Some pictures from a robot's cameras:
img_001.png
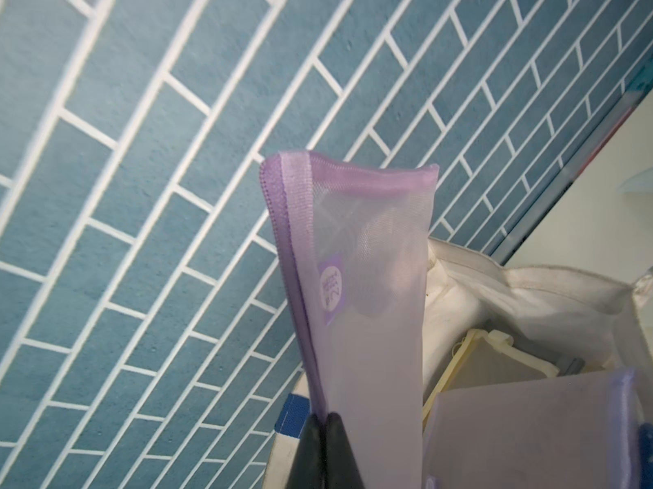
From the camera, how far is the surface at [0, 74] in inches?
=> 7.1in
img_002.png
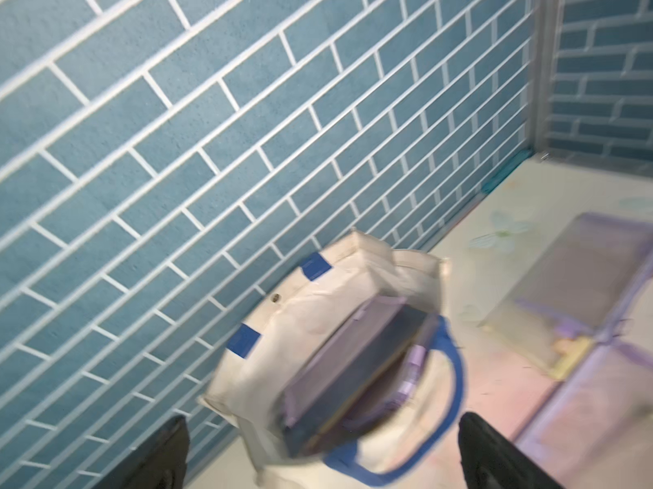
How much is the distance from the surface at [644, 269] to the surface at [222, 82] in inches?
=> 26.0in
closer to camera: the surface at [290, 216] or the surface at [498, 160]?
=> the surface at [290, 216]
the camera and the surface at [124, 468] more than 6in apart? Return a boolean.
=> false
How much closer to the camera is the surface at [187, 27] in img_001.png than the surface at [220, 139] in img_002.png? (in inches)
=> 6.0in
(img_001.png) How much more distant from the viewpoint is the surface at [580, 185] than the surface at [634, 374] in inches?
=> 9.6in
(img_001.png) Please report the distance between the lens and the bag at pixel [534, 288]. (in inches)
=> 7.6in
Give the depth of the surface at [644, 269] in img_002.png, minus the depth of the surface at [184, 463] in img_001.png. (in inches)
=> 2.3in
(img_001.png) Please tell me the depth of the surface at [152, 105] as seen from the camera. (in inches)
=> 8.5in
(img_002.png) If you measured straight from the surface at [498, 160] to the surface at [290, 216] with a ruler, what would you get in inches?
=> 22.1in
